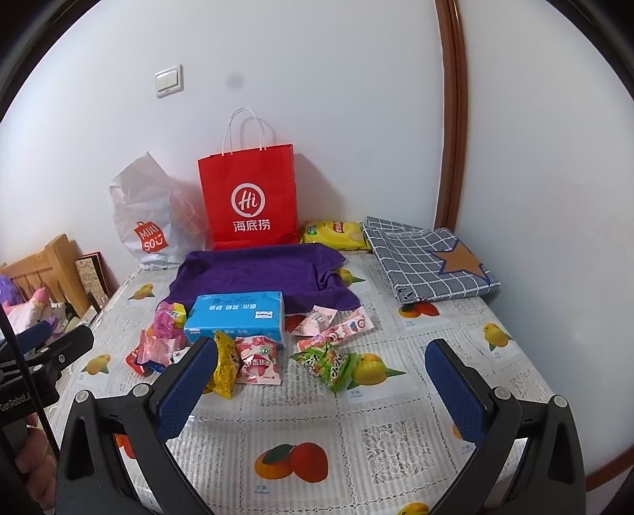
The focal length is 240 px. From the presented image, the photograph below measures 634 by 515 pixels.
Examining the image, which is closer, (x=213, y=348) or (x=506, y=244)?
(x=213, y=348)

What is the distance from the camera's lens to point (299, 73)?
1.570ft

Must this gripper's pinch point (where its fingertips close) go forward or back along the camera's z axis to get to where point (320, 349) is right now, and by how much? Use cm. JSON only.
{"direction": "forward", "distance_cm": 17.9}

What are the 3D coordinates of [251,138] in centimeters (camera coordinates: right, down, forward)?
(-18.8, -35.1, 56.3)

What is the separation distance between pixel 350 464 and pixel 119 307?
59.1 cm

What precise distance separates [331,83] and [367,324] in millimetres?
588

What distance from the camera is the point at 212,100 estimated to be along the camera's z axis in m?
0.48

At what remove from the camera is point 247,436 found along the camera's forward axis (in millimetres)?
238

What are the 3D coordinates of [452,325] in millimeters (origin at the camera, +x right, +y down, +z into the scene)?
(238, 101, 392)

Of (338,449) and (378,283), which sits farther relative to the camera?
(378,283)

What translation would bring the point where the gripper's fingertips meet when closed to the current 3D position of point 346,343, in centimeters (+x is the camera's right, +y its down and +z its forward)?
(3.8, 8.1, 24.7)

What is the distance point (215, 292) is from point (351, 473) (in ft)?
1.41

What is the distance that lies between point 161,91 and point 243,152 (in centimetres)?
36.5

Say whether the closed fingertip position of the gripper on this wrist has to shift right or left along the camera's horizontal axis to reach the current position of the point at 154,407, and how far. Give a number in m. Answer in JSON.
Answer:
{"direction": "left", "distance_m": 0.054}

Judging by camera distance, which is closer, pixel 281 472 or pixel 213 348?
pixel 213 348

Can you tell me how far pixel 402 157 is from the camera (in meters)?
0.63

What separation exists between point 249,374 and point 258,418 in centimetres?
7.4

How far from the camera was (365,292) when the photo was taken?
0.48m

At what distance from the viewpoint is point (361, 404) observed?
27.7 centimetres

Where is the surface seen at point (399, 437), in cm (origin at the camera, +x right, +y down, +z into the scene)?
(9.3, 20.2, 23.3)

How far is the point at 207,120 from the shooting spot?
1.690 ft

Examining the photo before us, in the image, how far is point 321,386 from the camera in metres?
0.31

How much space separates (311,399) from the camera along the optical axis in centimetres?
28.6

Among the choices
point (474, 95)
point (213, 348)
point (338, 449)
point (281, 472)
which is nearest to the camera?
point (213, 348)

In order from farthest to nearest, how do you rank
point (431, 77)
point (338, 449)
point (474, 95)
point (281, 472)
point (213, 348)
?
point (431, 77) → point (474, 95) → point (338, 449) → point (281, 472) → point (213, 348)

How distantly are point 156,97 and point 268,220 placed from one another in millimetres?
519

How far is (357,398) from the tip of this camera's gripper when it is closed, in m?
0.21
